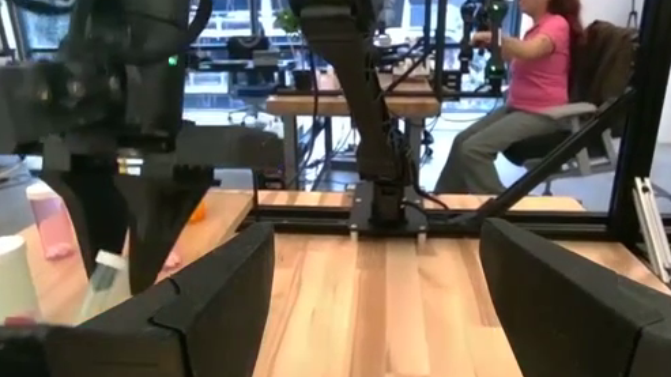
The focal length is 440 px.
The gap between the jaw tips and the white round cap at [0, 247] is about 10.1 inches.
